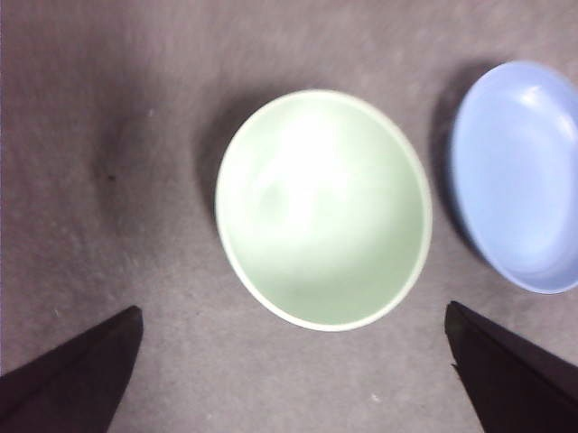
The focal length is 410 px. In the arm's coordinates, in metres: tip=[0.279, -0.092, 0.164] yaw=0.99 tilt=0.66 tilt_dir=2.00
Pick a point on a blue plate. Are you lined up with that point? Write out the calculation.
Blue plate: at (515, 137)
Spot straight below the gripper: (209, 305)
Gap right in the picture ≈ 0.265 m
Gap up in the picture ≈ 0.143 m
Picture right, in the arm's axes = (cos(yaw), sin(yaw)) = (cos(0.99), sin(0.99)) = (0.549, 0.836)
Picture up, in the arm's axes = (-sin(yaw), cos(yaw)) = (-0.836, 0.549)
Move = gap right · picture right + gap up · picture up = 0.265 · (0.549, 0.836) + 0.143 · (-0.836, 0.549) = (0.026, 0.300) m
Target = tip + move = (0.279, -0.092) + (0.026, 0.300) = (0.305, 0.208) m
Length of the move = √(0.026² + 0.300²) = 0.301 m
Lined up (within 0.02 m)? 0.301 ≥ 0.02, so no
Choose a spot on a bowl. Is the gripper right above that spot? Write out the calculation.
Bowl: at (323, 203)
Spot straight below the gripper: (209, 305)
Gap right in the picture ≈ 0.073 m
Gap up in the picture ≈ 0.069 m
Picture right, in the arm's axes = (cos(yaw), sin(yaw)) = (cos(0.99), sin(0.99)) = (0.549, 0.836)
Picture up, in the arm's axes = (-sin(yaw), cos(yaw)) = (-0.836, 0.549)
Move = gap right · picture right + gap up · picture up = 0.073 · (0.549, 0.836) + 0.069 · (-0.836, 0.549) = (-0.018, 0.099) m
Target = tip + move = (0.279, -0.092) + (-0.018, 0.099) = (0.261, 0.007) m
Length of the move = √((-0.018)² + 0.099²) = 0.101 m
Lined up (within 0.02 m)? 0.101 ≥ 0.02, so no
